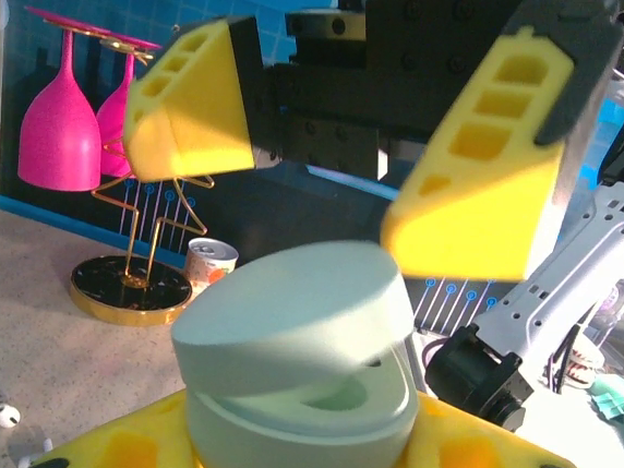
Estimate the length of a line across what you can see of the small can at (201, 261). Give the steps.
Actual size ≈ 8.2 cm
Endpoints: (185, 273), (228, 244)
Size in pixels = √((228 − 185)² + (273 − 244)²) = 52 px
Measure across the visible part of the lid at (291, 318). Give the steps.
Actual size ≈ 4.2 cm
Endpoints: (174, 348), (406, 290)
Size in pixels = √((406 − 174)² + (348 − 290)²) = 239 px
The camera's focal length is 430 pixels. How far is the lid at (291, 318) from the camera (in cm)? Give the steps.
Depth = focal length × actual size ÷ size in pixels = 430 × 4.2 ÷ 239 = 7.6 cm
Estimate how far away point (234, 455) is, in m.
0.067
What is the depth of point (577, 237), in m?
0.383
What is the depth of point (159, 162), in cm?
14.6
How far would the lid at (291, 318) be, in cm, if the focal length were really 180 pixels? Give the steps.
Depth = focal length × actual size ÷ size in pixels = 180 × 4.2 ÷ 239 = 3.2 cm
